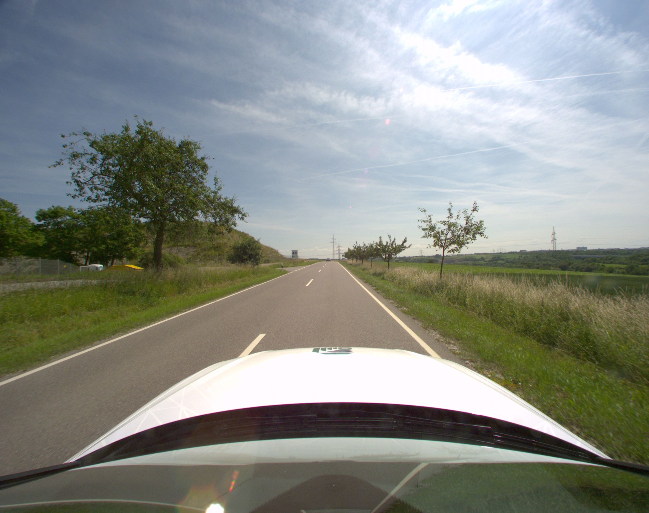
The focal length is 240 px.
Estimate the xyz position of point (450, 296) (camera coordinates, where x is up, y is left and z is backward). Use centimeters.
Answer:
(-157, -470, -940)

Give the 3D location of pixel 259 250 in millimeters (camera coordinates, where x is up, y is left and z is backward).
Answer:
(411, 6874, -24069)

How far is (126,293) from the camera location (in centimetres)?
863

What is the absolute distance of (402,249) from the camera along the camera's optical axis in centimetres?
2373

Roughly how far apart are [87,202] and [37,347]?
7076 millimetres

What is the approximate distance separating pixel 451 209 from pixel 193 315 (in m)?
12.4

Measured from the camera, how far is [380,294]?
1008 centimetres

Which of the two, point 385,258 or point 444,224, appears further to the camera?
point 385,258

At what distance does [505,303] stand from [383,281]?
29.8 ft

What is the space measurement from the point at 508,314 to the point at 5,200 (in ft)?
229

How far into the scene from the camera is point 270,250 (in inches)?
3095

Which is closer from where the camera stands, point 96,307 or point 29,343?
point 29,343

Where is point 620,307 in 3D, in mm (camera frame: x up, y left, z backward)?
(-1066, -6013, -5011)

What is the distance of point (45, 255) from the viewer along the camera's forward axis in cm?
3543

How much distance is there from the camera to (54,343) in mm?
4498

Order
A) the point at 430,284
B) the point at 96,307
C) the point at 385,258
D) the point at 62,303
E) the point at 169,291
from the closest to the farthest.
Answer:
the point at 62,303 < the point at 96,307 < the point at 169,291 < the point at 430,284 < the point at 385,258

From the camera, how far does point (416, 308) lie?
22.8 feet

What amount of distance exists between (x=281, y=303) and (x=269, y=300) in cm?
79

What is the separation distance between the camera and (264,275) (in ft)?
71.8

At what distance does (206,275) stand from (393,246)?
1766 cm

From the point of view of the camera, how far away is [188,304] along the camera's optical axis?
826cm

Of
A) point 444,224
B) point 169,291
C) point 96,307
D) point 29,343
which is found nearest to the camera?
point 29,343
